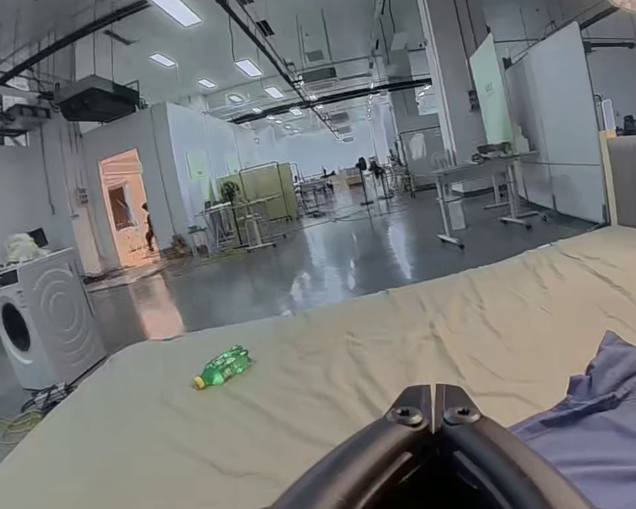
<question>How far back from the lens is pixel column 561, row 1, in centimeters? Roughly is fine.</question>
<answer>548 cm.</answer>
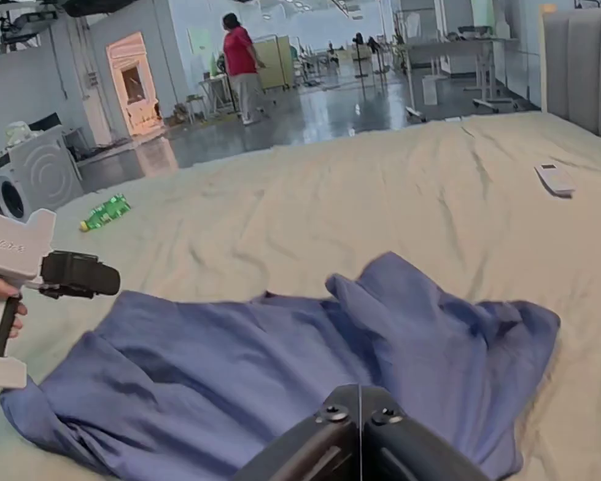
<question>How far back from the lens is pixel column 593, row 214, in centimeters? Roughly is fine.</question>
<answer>41 cm.</answer>
